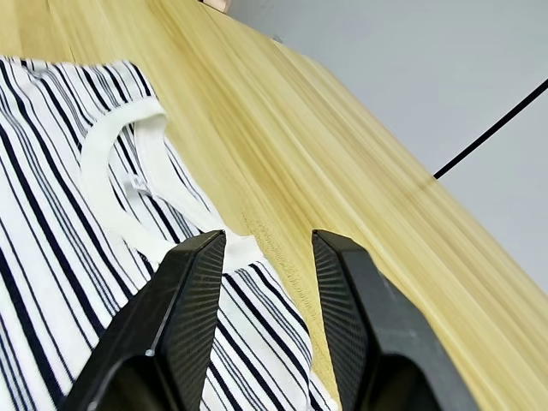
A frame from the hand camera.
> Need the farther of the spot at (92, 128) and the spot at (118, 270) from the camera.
The spot at (92, 128).
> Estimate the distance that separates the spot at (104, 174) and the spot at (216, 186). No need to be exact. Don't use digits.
Three inches.
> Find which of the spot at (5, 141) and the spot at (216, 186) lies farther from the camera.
The spot at (216, 186).
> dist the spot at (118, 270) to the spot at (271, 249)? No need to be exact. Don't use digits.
Four inches.
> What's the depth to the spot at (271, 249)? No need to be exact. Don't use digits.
Eight inches.
